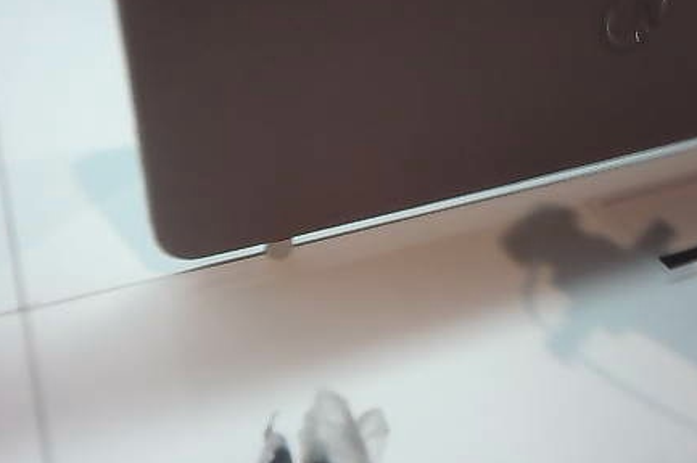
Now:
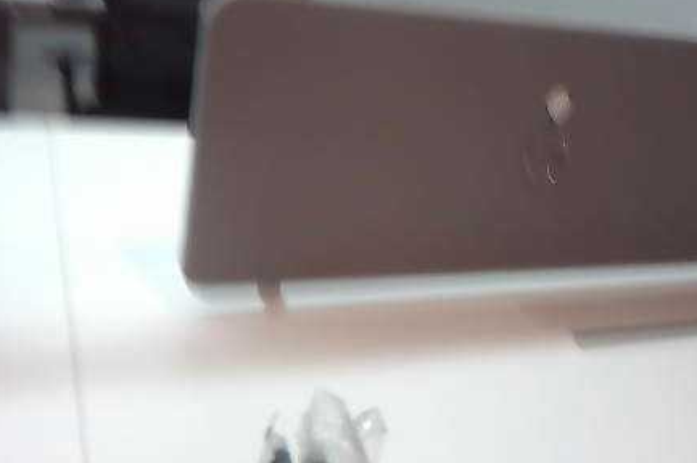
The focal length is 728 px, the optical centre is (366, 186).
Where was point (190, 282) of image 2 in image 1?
[168, 253]
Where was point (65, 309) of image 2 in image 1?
[12, 291]
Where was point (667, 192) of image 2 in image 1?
out of view
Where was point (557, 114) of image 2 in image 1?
out of view
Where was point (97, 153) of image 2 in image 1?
out of view
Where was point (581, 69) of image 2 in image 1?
out of view
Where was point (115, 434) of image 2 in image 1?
out of view
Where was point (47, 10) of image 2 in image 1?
out of view
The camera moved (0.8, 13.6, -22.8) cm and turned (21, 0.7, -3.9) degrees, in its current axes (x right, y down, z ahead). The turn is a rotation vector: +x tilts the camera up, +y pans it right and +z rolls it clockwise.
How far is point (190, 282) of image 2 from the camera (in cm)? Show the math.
In image 1: (168, 253)
Lens distortion: small
With the camera's turn undone = (168, 253) rotated by (-21, -0.7, 3.9) degrees = (122, 529)
Shift in y = 529 - 282 = 247 px
Pixels from centre = 529 - 186 = 343 px
Depth = (focal length · move down - pixels from centre · move ahead) / shift = (728 · 13.6 - 343 · (-22.8)) / 247 = (9900.8 - (-7820.4)) / 247 = 17721.2 / 247 = 71.7 cm
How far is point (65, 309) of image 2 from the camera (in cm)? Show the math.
In image 1: (12, 291)
Lens distortion: small
With the camera's turn undone = (12, 291) rotated by (-21, -0.7, 3.9) degrees = (-62, 565)
Shift in y = 565 - 309 = 256 px
Pixels from centre = 565 - 186 = 379 px
Depth = (focal length · move down - pixels from centre · move ahead) / shift = (728 · 13.6 - 379 · (-22.8)) / 256 = (9900.8 - (-8641.2)) / 256 = 18542 / 256 = 72.4 cm
